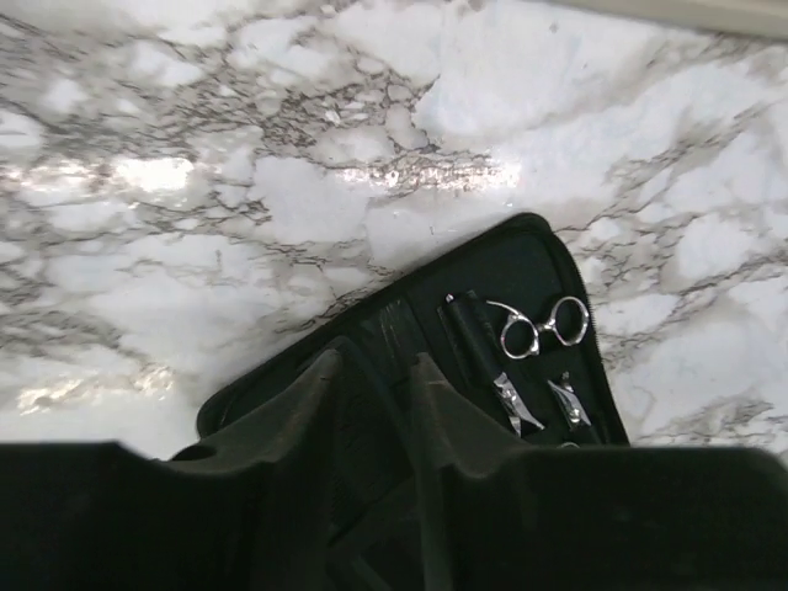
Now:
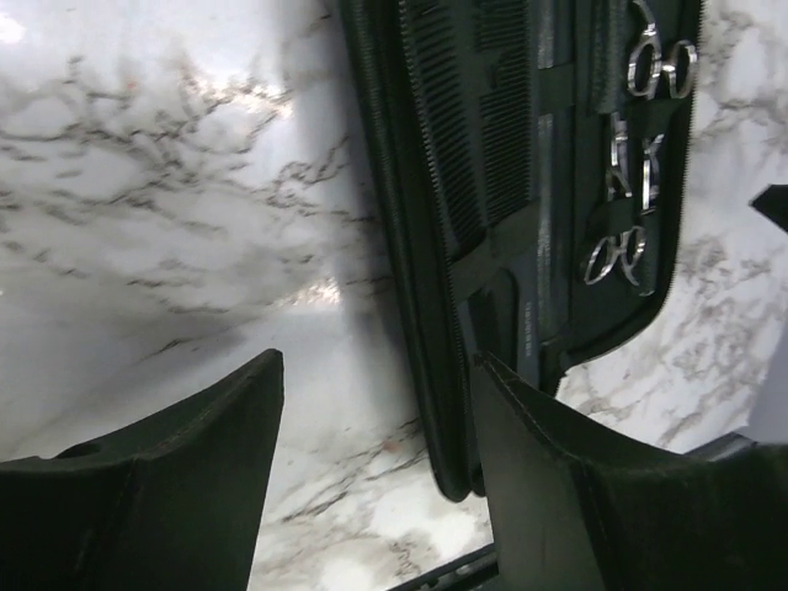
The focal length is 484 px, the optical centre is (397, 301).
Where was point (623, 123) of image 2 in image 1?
[507, 384]
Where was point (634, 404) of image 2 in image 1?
hidden
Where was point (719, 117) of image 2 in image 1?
[685, 302]
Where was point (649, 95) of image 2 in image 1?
[535, 352]
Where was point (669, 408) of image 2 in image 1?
hidden
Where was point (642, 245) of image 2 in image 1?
hidden
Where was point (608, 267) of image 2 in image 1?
hidden
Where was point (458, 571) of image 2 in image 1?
out of view
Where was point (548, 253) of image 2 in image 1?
hidden
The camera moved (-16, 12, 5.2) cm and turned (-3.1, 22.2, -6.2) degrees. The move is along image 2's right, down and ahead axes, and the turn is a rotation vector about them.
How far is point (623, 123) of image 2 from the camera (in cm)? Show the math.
Same point in image 1: (507, 384)
Lens distortion: small
Corrected for the turn = (507, 384) rotated by (3.1, -22.2, 6.2) degrees = (309, 357)
Disparity in x = 309 - 623 = -314 px
Pixels from centre = 309 - 397 = -88 px
Depth = (focal length * move right - pixels from centre * move ahead) / disparity = (484 * (-16) - (-88) * 5.2) / (-314) = (-7744 - (-457.6)) / (-314) = -7286.4 / (-314) = 23.2 cm
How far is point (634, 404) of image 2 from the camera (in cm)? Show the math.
Same point in image 1: hidden, so can't triangulate
Depth ~ 38.3 cm
